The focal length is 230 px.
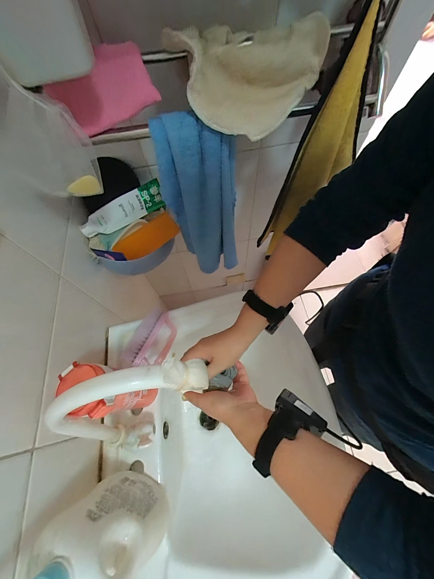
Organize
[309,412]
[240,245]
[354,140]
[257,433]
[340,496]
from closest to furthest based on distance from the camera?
[340,496]
[257,433]
[309,412]
[354,140]
[240,245]

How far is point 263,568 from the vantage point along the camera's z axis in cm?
35.7

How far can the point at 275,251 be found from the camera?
13.73 inches

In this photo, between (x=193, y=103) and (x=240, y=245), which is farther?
(x=240, y=245)

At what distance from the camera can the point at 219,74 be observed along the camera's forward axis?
0.295 meters

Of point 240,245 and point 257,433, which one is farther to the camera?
point 240,245

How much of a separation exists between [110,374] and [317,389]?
1.432 feet

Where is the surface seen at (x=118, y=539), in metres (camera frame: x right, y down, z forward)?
(-0.121, 0.306, 0.280)

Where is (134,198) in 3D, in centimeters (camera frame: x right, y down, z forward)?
(-17.3, -19.1, 47.8)

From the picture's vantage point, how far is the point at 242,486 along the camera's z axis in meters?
0.486

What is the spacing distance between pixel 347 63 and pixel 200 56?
0.172 metres

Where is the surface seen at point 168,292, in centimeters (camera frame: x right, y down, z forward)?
(-22.6, 1.3, 106.8)

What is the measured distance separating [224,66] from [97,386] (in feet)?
1.313

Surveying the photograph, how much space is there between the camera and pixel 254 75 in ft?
0.975

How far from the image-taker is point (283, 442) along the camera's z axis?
263 millimetres

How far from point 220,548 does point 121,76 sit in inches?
28.00

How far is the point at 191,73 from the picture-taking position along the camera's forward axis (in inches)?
10.42

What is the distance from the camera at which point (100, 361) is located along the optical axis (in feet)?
1.600

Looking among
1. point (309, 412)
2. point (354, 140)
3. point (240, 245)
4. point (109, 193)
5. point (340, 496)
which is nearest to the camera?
point (340, 496)

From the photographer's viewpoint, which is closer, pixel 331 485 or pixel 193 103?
pixel 331 485

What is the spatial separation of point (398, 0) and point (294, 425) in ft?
1.826

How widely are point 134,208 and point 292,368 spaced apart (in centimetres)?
49.3

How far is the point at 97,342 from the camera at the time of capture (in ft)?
1.664
